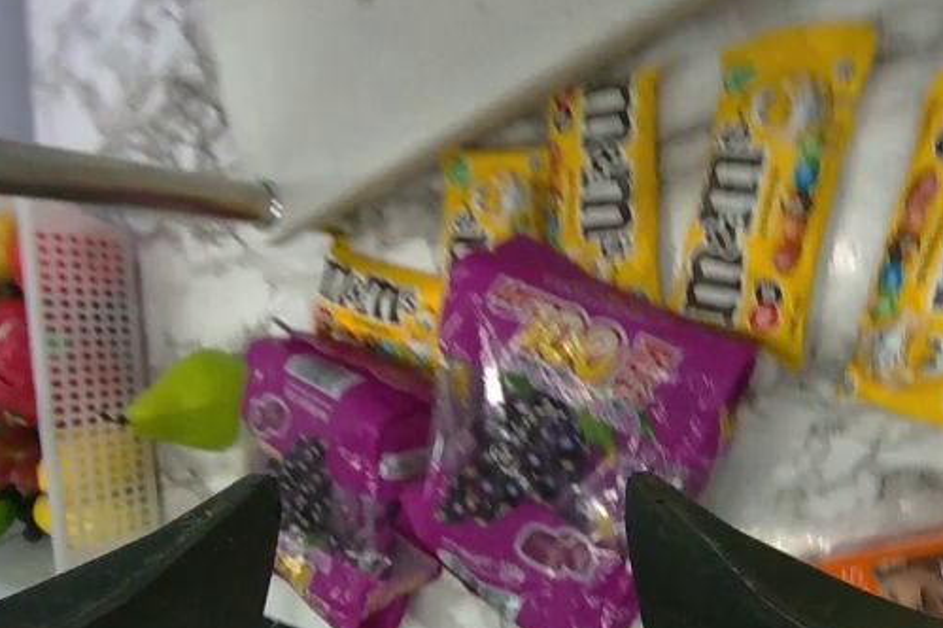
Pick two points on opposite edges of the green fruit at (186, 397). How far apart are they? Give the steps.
Real span: about 6.3 cm
Opposite edges: (180, 444), (192, 354)
Span in pixels = sqrt((192 - 180)^2 + (444 - 354)^2) = 91 px
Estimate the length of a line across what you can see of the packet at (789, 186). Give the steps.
Real span: about 5.1 cm
Opposite edges: (708, 168), (833, 197)
Span in pixels = sqrt((833 - 708)^2 + (197 - 168)^2) = 128 px
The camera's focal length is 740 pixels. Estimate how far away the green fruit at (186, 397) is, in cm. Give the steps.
Depth = focal length * real span / span in pixels = 740 * 6.3 / 91 = 51.2 cm
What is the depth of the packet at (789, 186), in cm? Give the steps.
Depth = focal length * real span / span in pixels = 740 * 5.1 / 128 = 29.5 cm
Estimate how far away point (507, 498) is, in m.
0.33
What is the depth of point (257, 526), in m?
0.13
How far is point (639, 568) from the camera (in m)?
0.13
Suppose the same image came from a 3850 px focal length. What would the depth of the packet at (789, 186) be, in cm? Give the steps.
Depth = focal length * real span / span in pixels = 3850 * 5.1 / 128 = 153.4 cm
